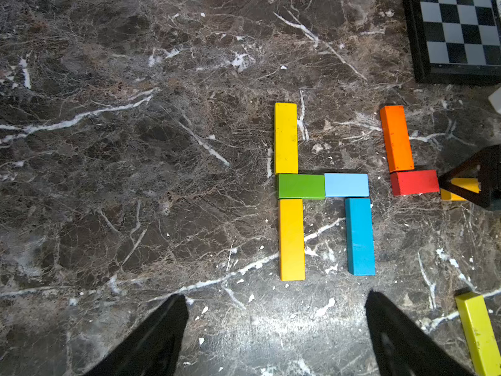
* **left or right the blue bar at [358, 216]:** right
* **gripper advance to level with the green block at [298, 185] (mm):** 174
* **the red bar at [408, 182] camera distance (mm):** 288
* **fingertips to the yellow bar at [479, 334] (mm):** right: 264, down: 195, forward: 95
* **sideways alignment to the red bar at [408, 182] (mm):** right: 186
* **the green block at [298, 185] left/right from fingers (mm):** right: 32
